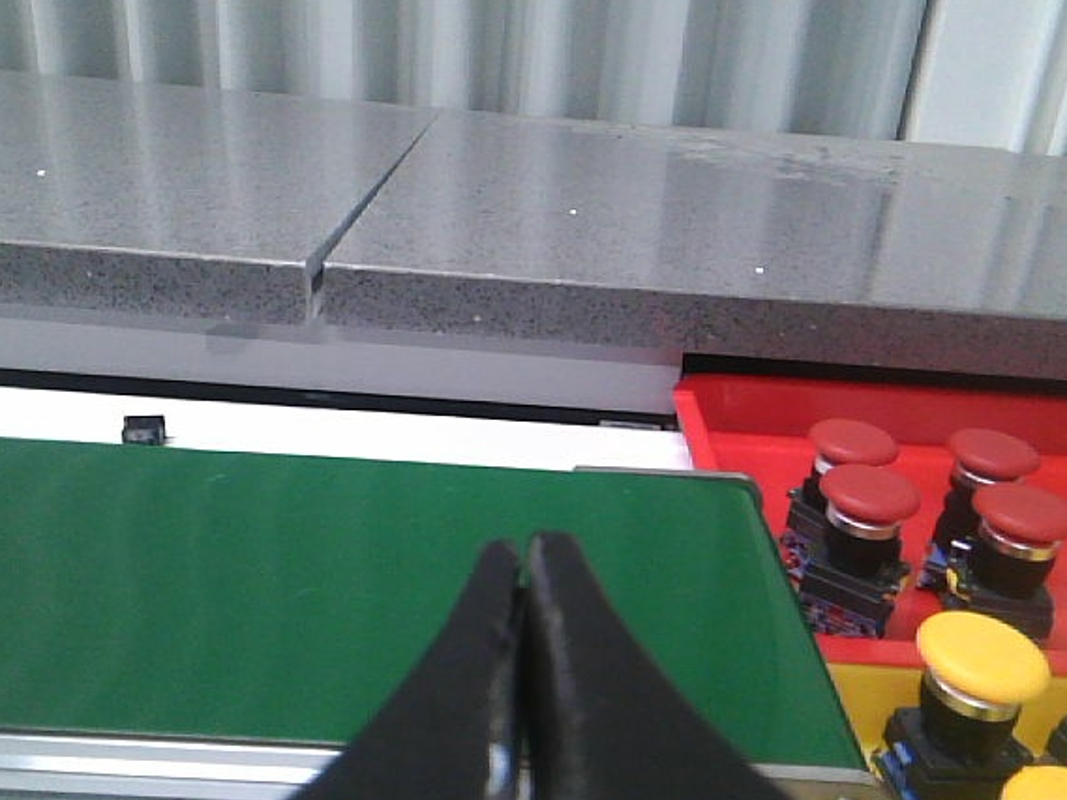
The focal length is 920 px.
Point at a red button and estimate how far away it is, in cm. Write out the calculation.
Location: (874, 495)
Opposite edges: (826, 494), (919, 494)
Size in pixels = 919 − 826 = 93 px
Real size ≈ 3.7 cm
Distance from the camera = focal length × real size / size in pixels = 920 × 3.7 / 93 = 36.6 cm
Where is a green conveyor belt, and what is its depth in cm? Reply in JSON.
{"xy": [124, 589], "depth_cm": 29.9}
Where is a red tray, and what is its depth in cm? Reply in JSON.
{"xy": [745, 424], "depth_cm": 57.0}
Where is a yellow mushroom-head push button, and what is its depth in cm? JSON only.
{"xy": [1045, 795], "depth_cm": 23.7}
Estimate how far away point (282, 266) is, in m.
0.523
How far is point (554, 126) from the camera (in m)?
1.033
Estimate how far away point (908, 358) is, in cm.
53.8
